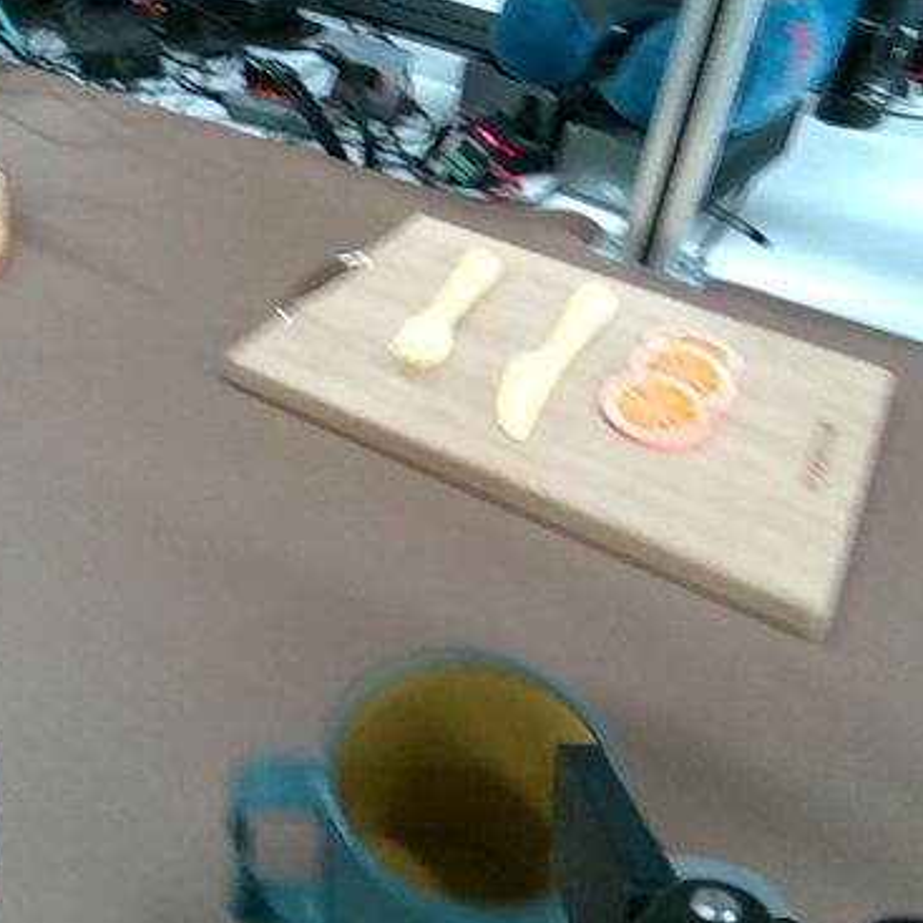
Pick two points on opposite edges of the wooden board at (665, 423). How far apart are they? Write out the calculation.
Real span ≈ 32.6 cm
Edge pixels: (338, 279), (860, 510)
Apparent span = √((860 - 338)² + (510 - 279)²) = 571 px
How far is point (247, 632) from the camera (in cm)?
41.8
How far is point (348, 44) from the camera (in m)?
0.937
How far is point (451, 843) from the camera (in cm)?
33.6
